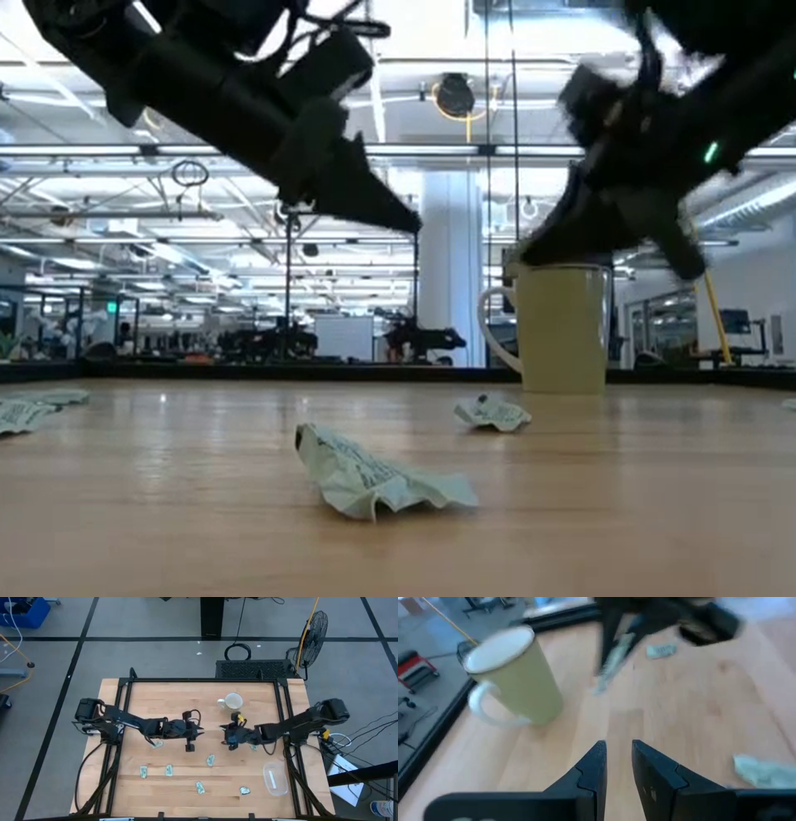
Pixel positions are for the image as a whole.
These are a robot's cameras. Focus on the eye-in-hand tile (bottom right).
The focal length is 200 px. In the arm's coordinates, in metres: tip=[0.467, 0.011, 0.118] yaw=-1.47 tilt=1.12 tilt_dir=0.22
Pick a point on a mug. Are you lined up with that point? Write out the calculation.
Mug: pixel (516, 674)
Going straight down, the gripper lands at: (639, 814)
Offset right in the image ≈ -0.115 m
Offset up in the image ≈ 0.130 m
Image right, in the arm's axes = (cos(yaw), sin(yaw)) = (cos(-1.47), sin(-1.47)) = (0.101, -0.995)
Image up, in the arm's axes = (-sin(yaw), cos(yaw)) = (0.995, 0.101)
Move = offset right × image right + offset up × image up = -0.115 × (0.101, -0.995) + 0.130 × (0.995, 0.101) = (0.118, 0.128) m
New position = tip + move = (0.467, 0.011) + (0.118, 0.128) = (0.585, 0.139) m
Distance to move = √(0.118² + 0.128²) = 0.174 m
Lined up (within 0.02 m)? 0.174 ≥ 0.02, so no
